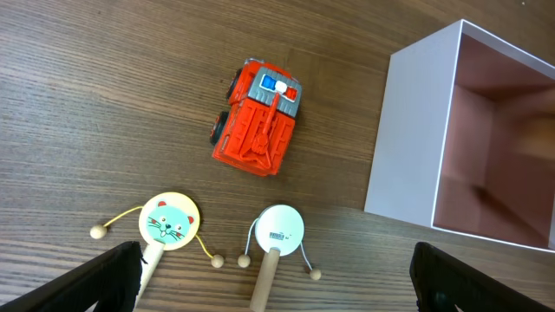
how far away is the red toy truck at 251,133 from the camera in this shot
209 millimeters

The red toy truck at 251,133 sits on which side of the fingers, left or right?
Left

